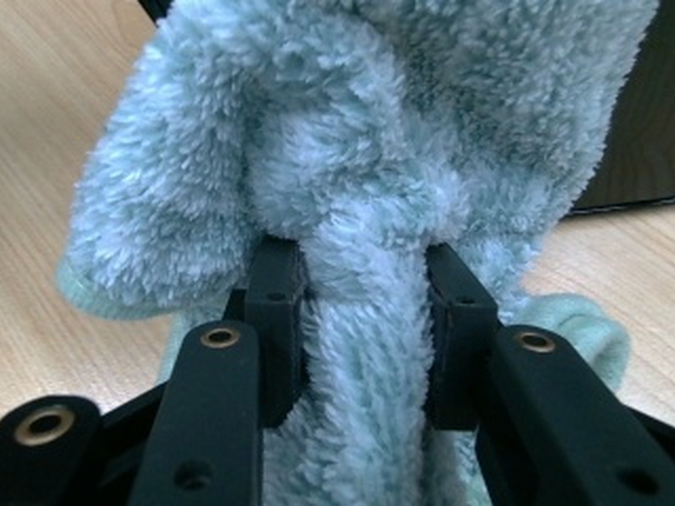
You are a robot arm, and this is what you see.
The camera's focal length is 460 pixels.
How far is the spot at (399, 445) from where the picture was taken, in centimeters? That's 7.9 centimeters.
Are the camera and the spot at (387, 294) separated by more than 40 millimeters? yes
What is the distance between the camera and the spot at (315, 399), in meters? About 0.081 meters.
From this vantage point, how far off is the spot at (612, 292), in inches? Close to 5.3 inches.
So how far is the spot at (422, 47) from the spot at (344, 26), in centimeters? Looks like 1.5 centimeters.
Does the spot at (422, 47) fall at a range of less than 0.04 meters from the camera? no
